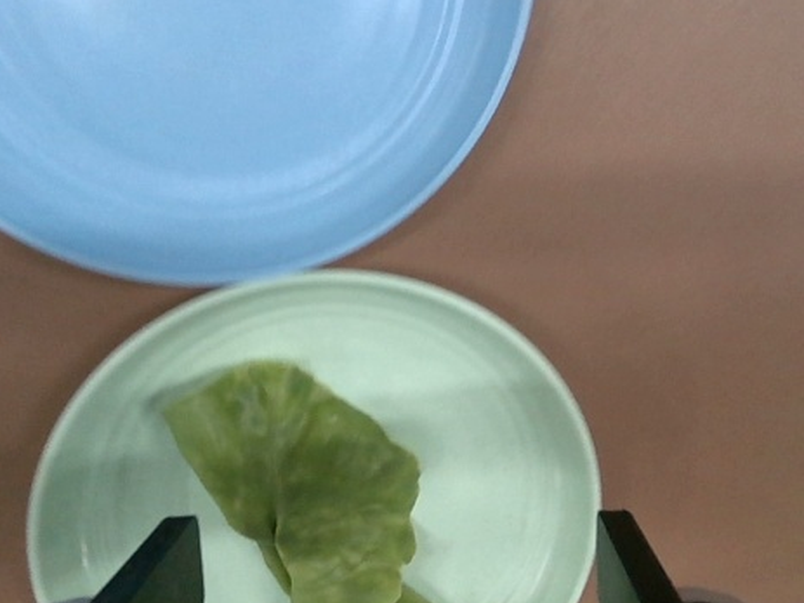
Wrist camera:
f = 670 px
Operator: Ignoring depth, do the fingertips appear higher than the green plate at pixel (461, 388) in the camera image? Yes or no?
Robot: No.
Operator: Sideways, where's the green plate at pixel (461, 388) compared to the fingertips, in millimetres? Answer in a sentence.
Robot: Laterally, the green plate at pixel (461, 388) lies away from the gripper tips by 17 millimetres right.
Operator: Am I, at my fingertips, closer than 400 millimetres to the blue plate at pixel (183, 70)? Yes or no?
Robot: yes
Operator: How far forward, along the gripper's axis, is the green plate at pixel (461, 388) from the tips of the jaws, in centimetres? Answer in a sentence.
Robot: In the pointing direction, the distance still to close between the jaws and the green plate at pixel (461, 388) is 8.9 centimetres.
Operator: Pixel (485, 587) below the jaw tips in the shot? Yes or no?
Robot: Yes.
